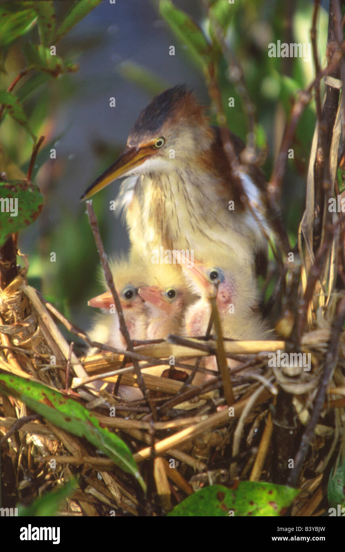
Okay, and how long is the green leaf at column 237, row 501? Answer in cm. Just the number.
6.6
Actual length of the twig at column 117, row 301, please. Answer in cm. Just the number.
11.5
